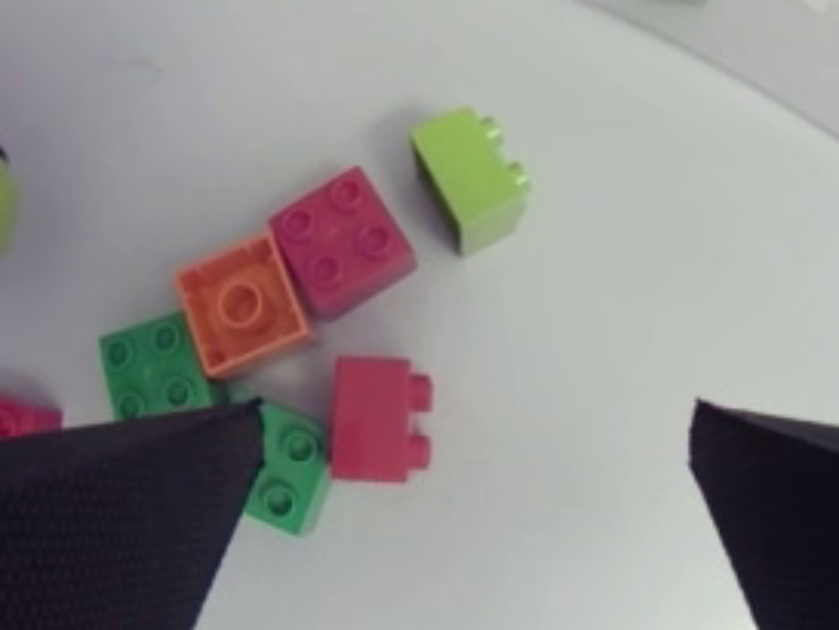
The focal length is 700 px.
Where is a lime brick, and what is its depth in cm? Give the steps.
Position in the image: (471, 176)
Edge pixels: (434, 194), (509, 157)
Size in the image = √((509 − 434)² + (194 − 157)²) = 84 px
Actual size ≈ 2.2 cm
Distance = focal length × actual size ÷ size in the image = 700 × 2.2 ÷ 84 = 18.3 cm
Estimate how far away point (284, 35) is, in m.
0.233
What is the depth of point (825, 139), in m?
0.229
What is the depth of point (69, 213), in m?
0.213
